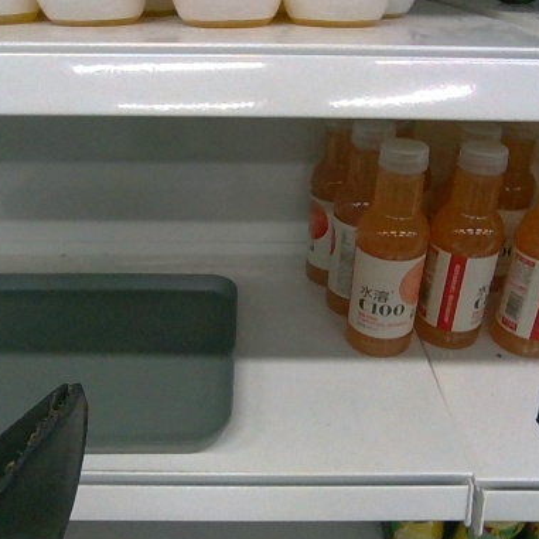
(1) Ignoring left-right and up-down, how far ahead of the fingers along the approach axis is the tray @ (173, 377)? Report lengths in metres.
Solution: 0.302
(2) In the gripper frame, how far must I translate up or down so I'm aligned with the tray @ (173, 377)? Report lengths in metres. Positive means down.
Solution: 0.259
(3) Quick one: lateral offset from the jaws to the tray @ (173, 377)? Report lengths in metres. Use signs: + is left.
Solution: 0.089
